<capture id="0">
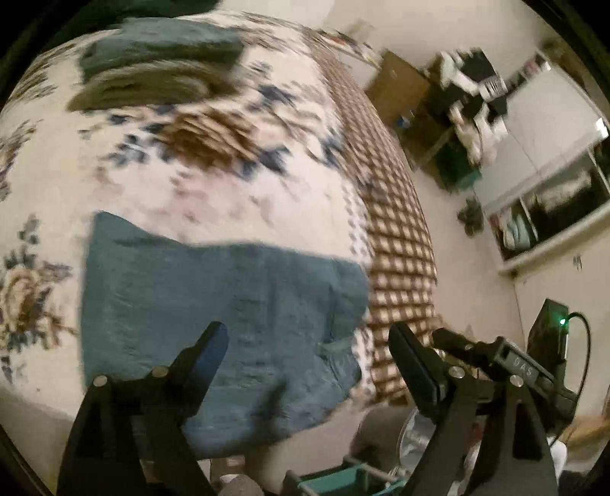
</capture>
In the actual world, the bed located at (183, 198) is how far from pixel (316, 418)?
roughly 33.0cm

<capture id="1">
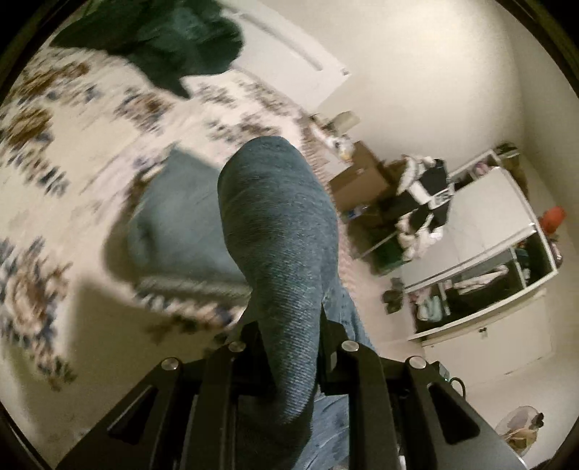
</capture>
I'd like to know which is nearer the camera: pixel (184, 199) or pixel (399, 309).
pixel (184, 199)

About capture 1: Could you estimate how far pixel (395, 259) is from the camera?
roughly 221.7cm

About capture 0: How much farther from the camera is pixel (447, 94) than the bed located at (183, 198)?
roughly 83.8cm

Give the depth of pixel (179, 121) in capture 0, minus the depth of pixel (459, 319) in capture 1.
-162.6cm

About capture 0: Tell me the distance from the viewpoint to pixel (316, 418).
roughly 24.2cm

